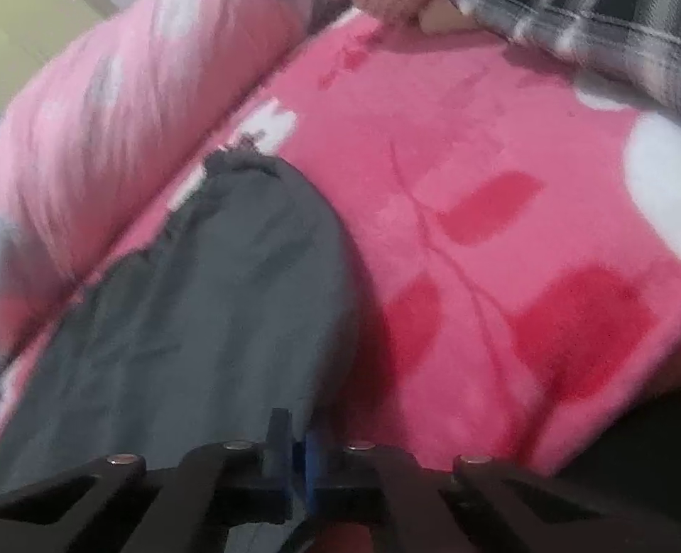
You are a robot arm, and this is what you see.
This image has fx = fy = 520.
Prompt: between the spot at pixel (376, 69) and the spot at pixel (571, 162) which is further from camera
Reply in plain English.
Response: Probably the spot at pixel (376, 69).

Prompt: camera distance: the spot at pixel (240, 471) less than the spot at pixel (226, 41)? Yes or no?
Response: Yes

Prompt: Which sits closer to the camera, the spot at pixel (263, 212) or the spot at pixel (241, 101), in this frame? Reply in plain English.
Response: The spot at pixel (263, 212) is closest.

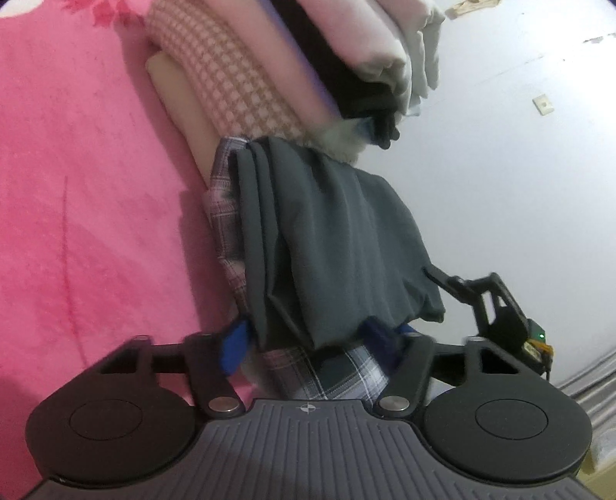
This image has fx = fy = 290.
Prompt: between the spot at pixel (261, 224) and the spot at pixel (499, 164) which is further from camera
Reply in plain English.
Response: Probably the spot at pixel (499, 164).

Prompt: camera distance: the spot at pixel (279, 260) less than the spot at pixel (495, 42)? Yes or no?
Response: Yes

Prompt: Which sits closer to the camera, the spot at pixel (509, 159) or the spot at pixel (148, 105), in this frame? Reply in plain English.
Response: The spot at pixel (148, 105) is closest.

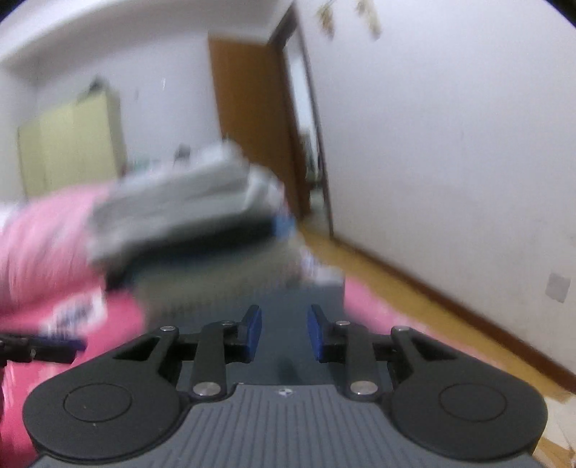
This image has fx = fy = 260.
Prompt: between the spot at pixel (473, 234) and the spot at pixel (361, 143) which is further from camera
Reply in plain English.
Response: Probably the spot at pixel (361, 143).

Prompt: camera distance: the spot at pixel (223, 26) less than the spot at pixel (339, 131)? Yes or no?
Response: No

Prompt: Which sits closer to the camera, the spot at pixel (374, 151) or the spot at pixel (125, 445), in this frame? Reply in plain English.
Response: The spot at pixel (125, 445) is closest.

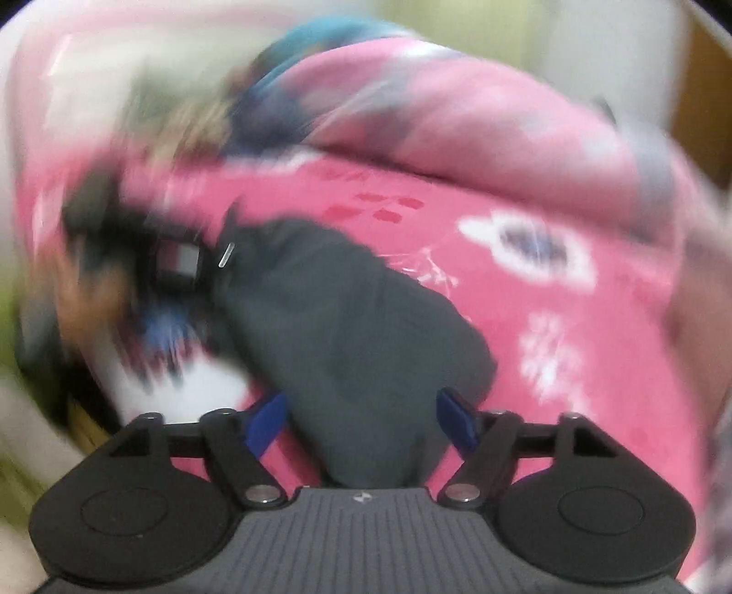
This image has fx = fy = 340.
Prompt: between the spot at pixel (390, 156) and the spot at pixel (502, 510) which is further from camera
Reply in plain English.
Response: Probably the spot at pixel (390, 156).

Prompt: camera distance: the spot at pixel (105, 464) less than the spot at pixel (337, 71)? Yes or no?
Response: Yes

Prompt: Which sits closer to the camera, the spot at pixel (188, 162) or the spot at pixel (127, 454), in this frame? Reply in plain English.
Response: The spot at pixel (127, 454) is closest.

